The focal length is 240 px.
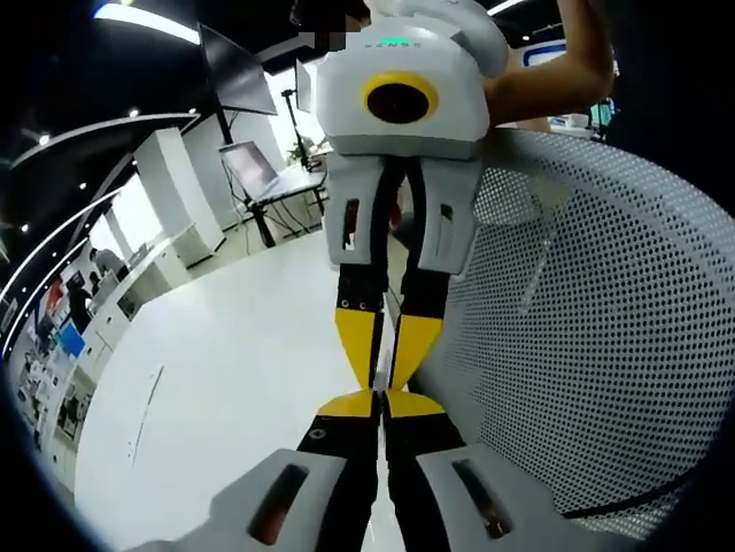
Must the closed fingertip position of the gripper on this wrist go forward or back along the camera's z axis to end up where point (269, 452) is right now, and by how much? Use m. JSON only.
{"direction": "forward", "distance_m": 0.112}

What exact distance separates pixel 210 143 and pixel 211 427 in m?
5.20

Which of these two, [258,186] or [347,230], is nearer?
[347,230]

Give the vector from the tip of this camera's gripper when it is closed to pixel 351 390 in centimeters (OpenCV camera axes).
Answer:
(-2.7, 9.9, 17.3)

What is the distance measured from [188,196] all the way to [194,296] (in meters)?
4.00

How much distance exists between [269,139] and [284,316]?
434.6 centimetres

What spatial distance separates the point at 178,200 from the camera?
3.04 m

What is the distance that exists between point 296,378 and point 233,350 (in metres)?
0.19

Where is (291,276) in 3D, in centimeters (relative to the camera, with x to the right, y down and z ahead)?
(-20.6, -0.1, 58.0)

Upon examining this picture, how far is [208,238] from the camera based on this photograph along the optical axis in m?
3.64

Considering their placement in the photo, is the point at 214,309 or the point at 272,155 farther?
the point at 272,155

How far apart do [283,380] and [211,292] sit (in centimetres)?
50.7

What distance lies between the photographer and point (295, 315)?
45.4 centimetres

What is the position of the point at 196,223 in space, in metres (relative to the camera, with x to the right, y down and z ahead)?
(-3.130, -0.938, 3.394)

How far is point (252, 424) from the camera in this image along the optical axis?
275mm

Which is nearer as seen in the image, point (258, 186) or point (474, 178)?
point (474, 178)

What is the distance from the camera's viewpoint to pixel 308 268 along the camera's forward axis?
588 mm

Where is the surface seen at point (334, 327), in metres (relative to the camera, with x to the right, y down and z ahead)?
(-0.067, 0.084, 0.401)

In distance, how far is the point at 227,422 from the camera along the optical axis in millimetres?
281

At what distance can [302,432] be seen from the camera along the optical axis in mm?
257

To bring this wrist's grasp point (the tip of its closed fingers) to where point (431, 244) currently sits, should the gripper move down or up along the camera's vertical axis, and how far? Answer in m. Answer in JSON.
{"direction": "up", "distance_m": 0.068}

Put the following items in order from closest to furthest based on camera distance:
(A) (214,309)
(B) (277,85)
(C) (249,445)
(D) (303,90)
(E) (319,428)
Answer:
(E) (319,428)
(C) (249,445)
(A) (214,309)
(D) (303,90)
(B) (277,85)

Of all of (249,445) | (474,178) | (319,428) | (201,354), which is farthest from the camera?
(201,354)

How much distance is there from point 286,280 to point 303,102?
4.412 feet

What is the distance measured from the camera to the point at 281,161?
12.584 ft

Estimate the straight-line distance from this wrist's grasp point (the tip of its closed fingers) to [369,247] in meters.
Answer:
0.07

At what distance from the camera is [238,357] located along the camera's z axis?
39.6cm
